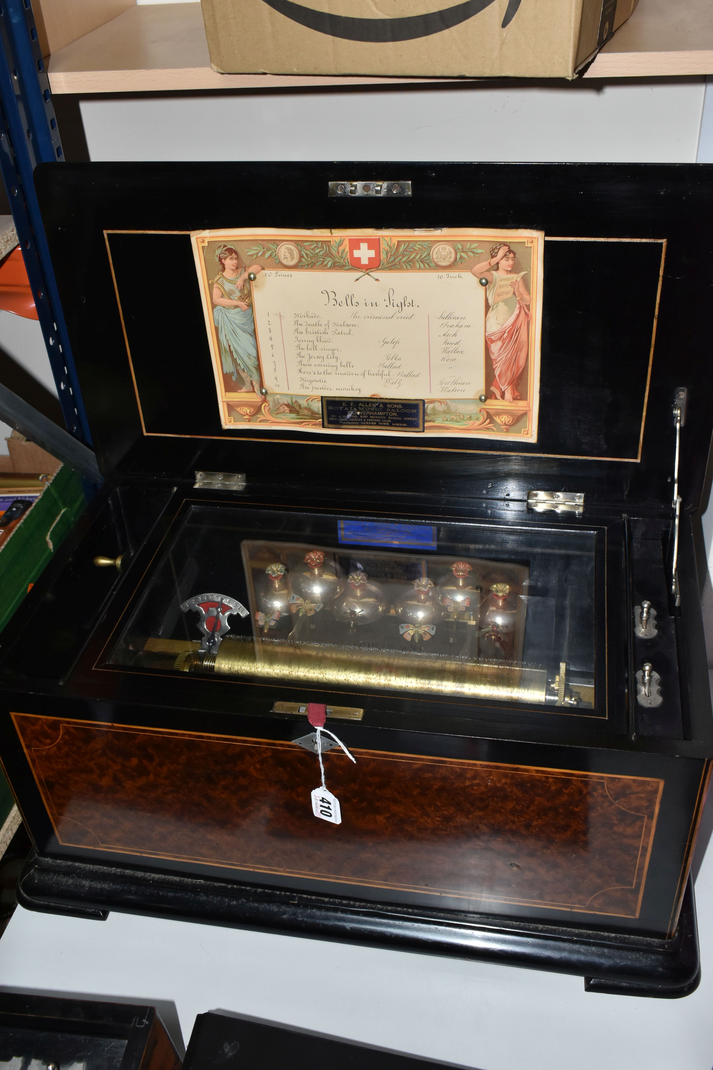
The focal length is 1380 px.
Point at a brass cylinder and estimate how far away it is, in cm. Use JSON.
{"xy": [378, 671], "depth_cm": 123.1}
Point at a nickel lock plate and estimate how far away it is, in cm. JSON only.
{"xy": [330, 710], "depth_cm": 113.7}
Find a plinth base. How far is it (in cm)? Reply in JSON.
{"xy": [375, 923], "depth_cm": 123.0}
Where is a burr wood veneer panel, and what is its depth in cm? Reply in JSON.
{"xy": [376, 805], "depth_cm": 117.4}
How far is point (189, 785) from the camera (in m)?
1.206
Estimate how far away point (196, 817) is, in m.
1.224
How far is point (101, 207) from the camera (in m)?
1.268
